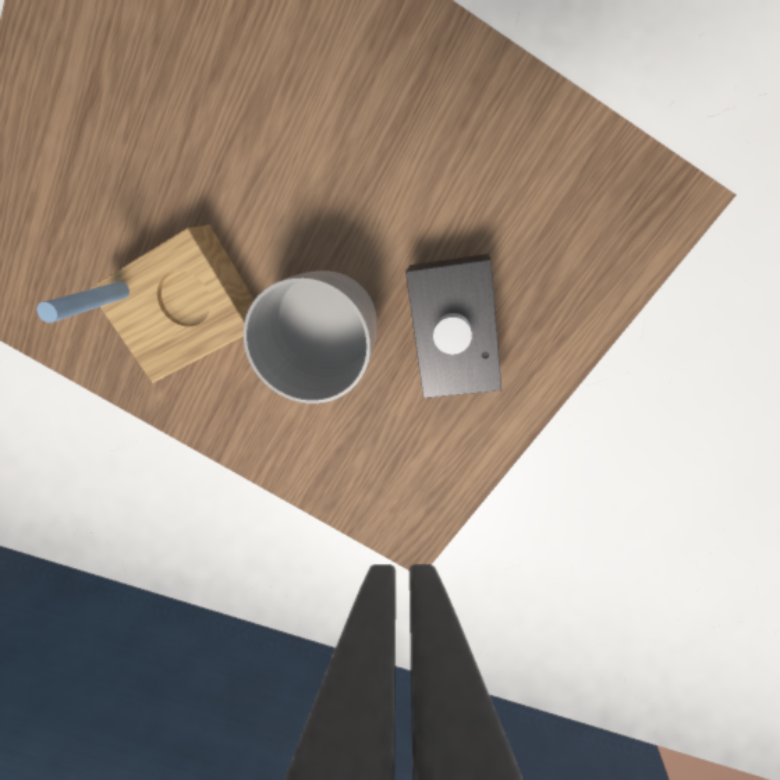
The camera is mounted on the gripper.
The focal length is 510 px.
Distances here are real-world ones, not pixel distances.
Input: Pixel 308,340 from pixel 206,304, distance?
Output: About 67 mm.
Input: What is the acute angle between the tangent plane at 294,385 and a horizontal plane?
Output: About 88°.
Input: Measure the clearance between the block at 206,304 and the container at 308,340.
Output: About 7 mm.
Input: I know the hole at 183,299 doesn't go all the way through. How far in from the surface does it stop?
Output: About 5 mm.
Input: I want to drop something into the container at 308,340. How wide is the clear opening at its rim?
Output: About 70 mm.
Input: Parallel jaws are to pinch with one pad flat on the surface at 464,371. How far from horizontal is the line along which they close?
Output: About 90°.
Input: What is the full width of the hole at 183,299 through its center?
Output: About 35 mm.
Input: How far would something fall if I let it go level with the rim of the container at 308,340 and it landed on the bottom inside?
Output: About 47 mm.
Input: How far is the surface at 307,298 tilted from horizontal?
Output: About 0°.
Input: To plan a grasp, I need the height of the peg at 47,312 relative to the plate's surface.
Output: About 63 mm.
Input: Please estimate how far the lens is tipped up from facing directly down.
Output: About 23°.
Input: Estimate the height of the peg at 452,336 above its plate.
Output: About 10 mm.
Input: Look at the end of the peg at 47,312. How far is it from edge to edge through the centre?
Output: About 11 mm.
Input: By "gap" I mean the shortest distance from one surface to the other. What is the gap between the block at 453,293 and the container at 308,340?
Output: About 23 mm.
